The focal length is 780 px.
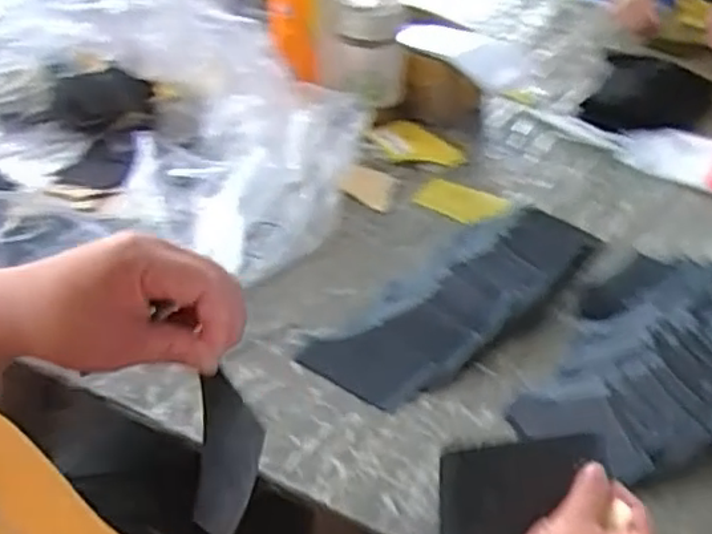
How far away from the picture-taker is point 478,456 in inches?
17.03

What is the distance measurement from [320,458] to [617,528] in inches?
8.71

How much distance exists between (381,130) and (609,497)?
626 millimetres

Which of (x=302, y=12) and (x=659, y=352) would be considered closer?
(x=659, y=352)

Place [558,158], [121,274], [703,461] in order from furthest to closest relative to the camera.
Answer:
[558,158] → [703,461] → [121,274]

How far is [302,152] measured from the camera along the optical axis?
0.835 m

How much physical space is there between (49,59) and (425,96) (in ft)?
1.420

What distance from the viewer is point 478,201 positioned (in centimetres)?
87.2

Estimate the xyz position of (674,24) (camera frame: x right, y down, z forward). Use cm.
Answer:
(56.5, -43.2, 135.0)

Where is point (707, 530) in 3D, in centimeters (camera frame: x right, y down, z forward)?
(24.3, 18.3, 50.5)

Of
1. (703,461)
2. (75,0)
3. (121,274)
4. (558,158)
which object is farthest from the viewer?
(558,158)

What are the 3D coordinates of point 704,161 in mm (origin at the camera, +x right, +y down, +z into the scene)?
(425, -130, 914)

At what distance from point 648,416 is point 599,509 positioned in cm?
16.6

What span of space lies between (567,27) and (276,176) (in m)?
0.802

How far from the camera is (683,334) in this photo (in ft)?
1.959

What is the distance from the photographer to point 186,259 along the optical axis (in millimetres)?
408

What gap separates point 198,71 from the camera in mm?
880

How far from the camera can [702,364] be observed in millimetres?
573

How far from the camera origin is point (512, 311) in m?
0.671

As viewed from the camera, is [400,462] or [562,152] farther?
[562,152]

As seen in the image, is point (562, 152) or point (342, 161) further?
point (562, 152)

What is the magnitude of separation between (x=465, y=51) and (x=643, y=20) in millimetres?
418

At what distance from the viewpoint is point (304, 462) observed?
0.547m
